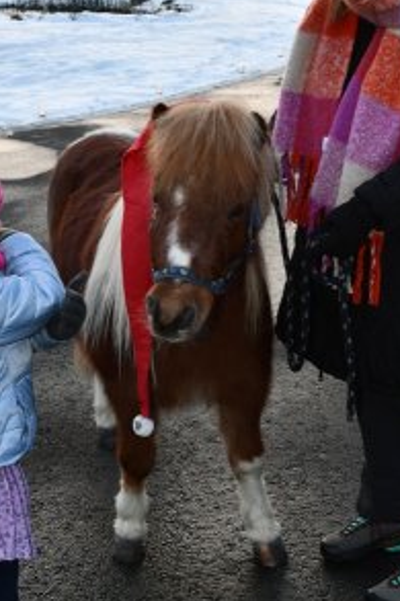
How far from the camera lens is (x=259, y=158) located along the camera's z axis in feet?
9.99

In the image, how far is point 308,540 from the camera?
3.94 meters

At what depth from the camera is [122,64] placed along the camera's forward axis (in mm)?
16450

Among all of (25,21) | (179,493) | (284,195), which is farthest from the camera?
(25,21)

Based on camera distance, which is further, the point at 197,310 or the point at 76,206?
the point at 76,206

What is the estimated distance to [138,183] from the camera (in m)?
3.14

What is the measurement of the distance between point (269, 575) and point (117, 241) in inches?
50.4

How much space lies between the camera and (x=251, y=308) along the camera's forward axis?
135 inches

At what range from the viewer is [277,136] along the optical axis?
3.31 meters

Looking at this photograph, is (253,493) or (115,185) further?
(115,185)

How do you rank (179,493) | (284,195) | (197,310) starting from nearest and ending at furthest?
(197,310) < (284,195) < (179,493)

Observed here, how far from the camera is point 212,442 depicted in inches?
187

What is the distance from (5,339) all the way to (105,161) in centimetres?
228

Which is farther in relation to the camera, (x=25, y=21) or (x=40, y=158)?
(x=25, y=21)

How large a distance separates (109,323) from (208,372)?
42cm

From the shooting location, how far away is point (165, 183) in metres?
2.93

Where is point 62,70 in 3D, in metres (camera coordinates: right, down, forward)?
(-2.15, -3.58, 16.06)

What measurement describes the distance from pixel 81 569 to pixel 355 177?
1.75m

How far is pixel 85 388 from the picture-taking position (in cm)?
532

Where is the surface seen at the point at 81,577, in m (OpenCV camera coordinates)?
(-0.42, 0.96, 3.74)

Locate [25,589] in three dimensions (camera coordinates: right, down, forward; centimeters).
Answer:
(-60, 99, 367)

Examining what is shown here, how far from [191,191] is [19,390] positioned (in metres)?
0.71

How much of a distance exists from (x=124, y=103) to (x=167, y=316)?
11.0 metres
